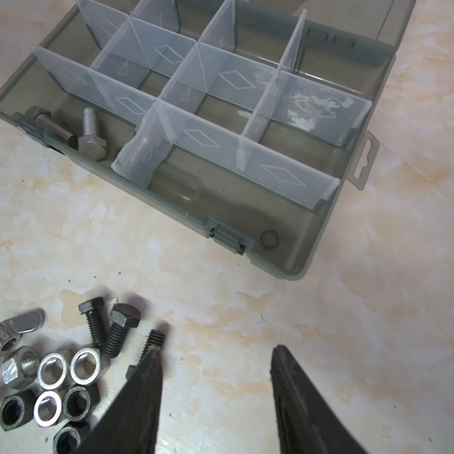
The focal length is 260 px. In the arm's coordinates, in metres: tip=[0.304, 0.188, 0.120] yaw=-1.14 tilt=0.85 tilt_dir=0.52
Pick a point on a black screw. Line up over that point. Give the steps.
Black screw: pixel (91, 308)
Going straight down, the gripper lands at: (228, 342)
Gap right in the picture ≈ -0.104 m
Gap up in the picture ≈ 0.023 m
Picture right, in the arm's axes = (cos(yaw), sin(yaw)) = (cos(-1.14), sin(-1.14)) = (0.418, -0.909)
Picture up, in the arm's axes = (-sin(yaw), cos(yaw)) = (0.909, 0.418)
Move = gap right * picture right + gap up * picture up = -0.104 * (0.418, -0.909) + 0.023 * (0.909, 0.418) = (-0.023, 0.104) m
Target = tip + move = (0.304, 0.188) + (-0.023, 0.104) = (0.281, 0.292) m
Distance to move = sqrt((-0.023)^2 + 0.104^2) = 0.107 m
Lined up already (within 0.02 m)? 0.107 >= 0.02, so no
